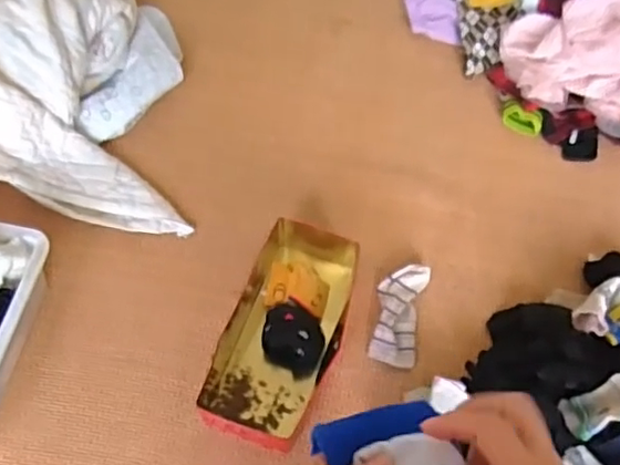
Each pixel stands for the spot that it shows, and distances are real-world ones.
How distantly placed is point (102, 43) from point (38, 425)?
58.0cm

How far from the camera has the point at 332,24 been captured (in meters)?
1.152

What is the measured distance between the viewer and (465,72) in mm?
1095

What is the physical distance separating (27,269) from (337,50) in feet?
2.082

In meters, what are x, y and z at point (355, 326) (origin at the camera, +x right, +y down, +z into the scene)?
(0.066, 0.134, 0.902)

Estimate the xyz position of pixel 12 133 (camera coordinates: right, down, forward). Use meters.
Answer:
(-0.434, -0.145, 0.932)

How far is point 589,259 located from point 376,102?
1.392 feet

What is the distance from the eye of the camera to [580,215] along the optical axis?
0.993m

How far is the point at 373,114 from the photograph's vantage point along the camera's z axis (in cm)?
106.0

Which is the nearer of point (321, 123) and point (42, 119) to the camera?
point (42, 119)

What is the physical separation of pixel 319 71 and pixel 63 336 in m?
0.595

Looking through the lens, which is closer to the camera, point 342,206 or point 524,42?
point 342,206

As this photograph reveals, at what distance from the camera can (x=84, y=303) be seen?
2.955 ft

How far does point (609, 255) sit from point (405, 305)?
329mm

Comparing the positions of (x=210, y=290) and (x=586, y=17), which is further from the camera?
(x=586, y=17)

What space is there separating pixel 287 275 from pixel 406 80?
0.429 meters

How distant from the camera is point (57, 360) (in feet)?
2.835

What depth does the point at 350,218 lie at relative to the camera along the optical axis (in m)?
0.952

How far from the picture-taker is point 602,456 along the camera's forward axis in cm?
73.4

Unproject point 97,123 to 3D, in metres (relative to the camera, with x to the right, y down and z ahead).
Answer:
(-0.330, -0.170, 0.992)

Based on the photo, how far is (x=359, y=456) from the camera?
15.82 inches
